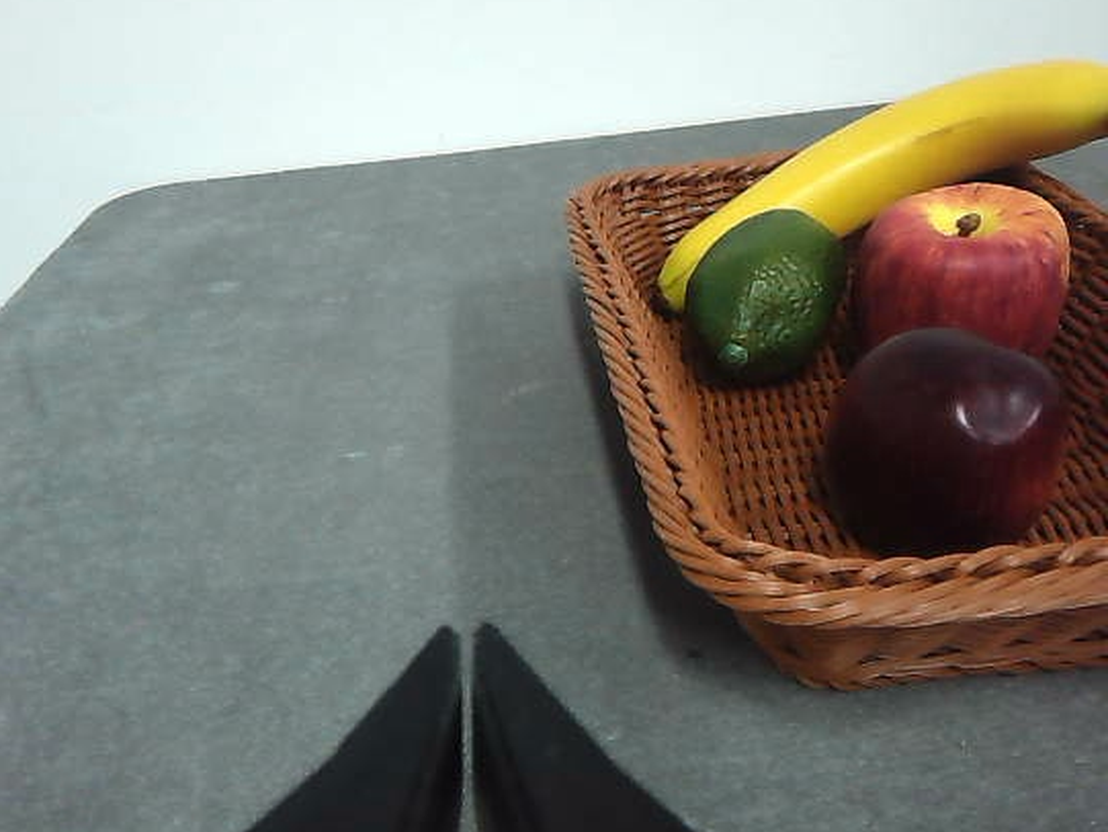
Q: The green fruit: how wide? Tell me briefly.
A: About 51 mm across.
Q: In this image, which is closer: the brown wicker basket or the yellow banana? Tell me briefly.
A: I'd say the brown wicker basket.
Q: What's the camera depth reading for the red apple near [973, 255]? Tell me briefly.
A: Somewhere near 305 mm.
